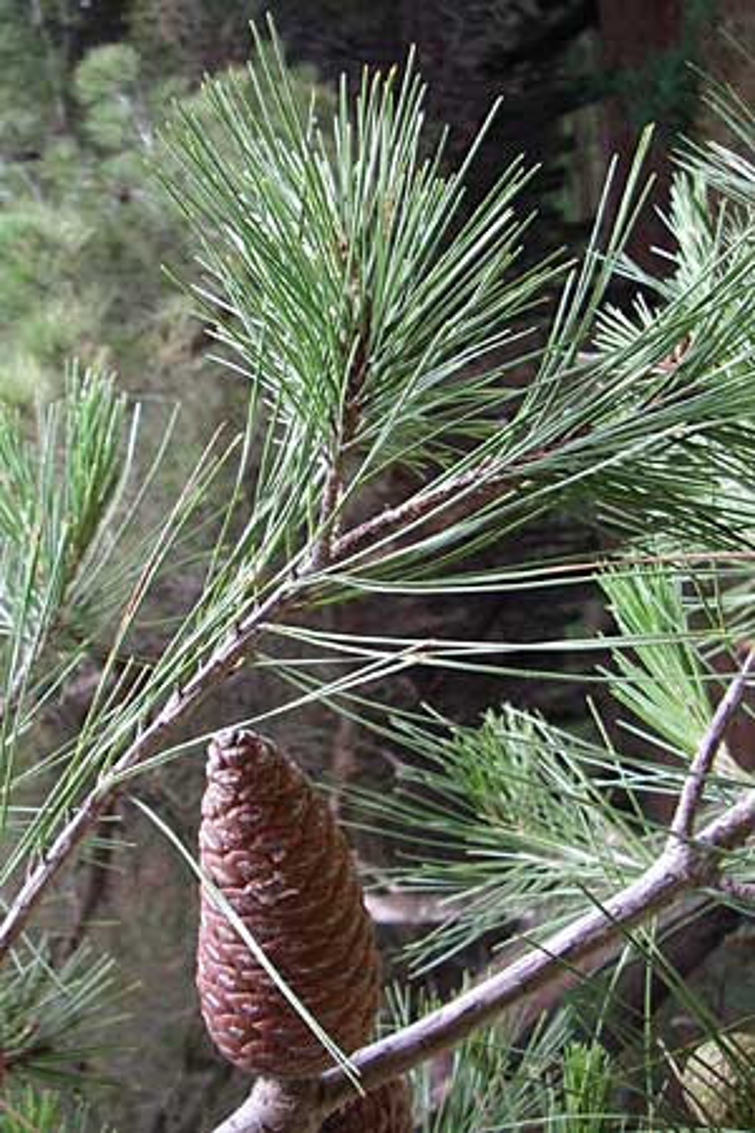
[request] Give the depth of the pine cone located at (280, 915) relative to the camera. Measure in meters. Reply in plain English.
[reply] The pine cone located at (280, 915) sits 0.646 m from the camera.
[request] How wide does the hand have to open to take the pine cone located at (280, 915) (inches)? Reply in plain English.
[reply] The width across the pine cone located at (280, 915) works out to 1.9 in.
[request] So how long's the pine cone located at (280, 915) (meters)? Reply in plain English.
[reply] Along its longest axis, the pine cone located at (280, 915) measures 0.100 m.
